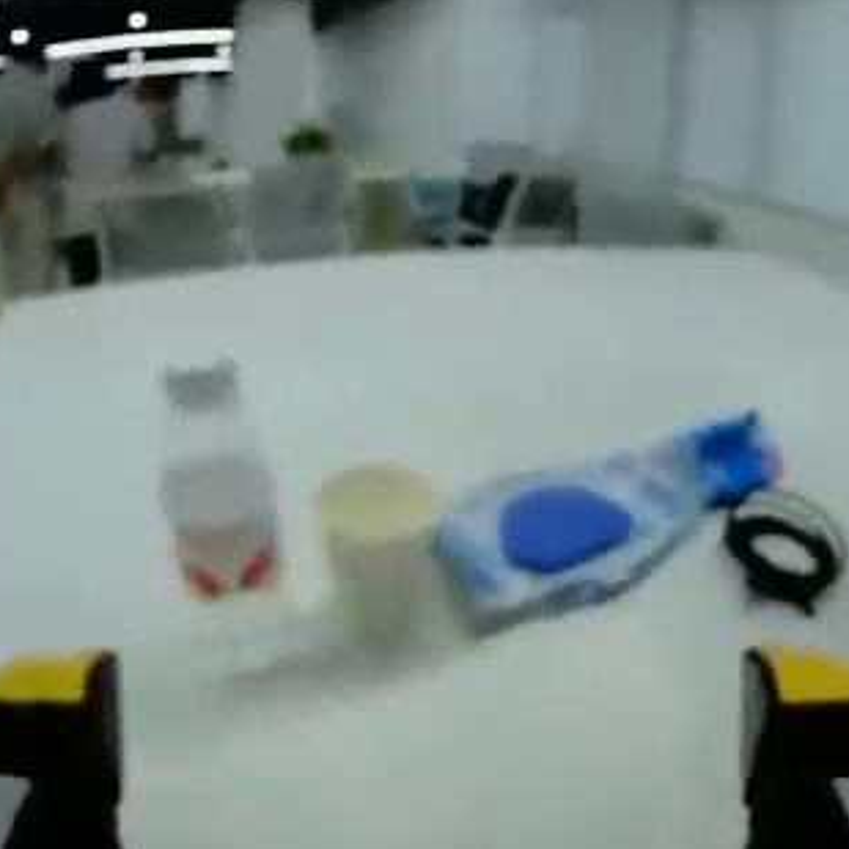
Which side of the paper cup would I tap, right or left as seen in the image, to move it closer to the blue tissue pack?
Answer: left
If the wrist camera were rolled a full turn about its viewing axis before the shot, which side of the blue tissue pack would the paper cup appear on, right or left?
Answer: left
